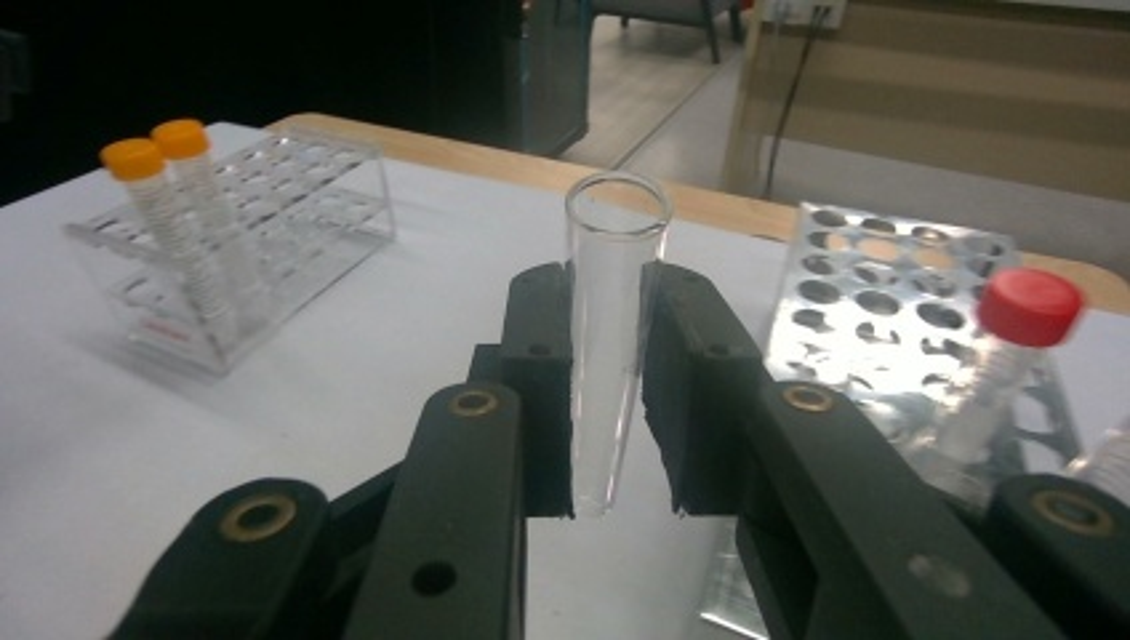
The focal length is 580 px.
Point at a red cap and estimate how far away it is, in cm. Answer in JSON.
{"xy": [1027, 308], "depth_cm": 14.3}
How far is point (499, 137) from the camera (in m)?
1.606
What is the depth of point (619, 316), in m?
0.086
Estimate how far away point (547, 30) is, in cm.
167.9
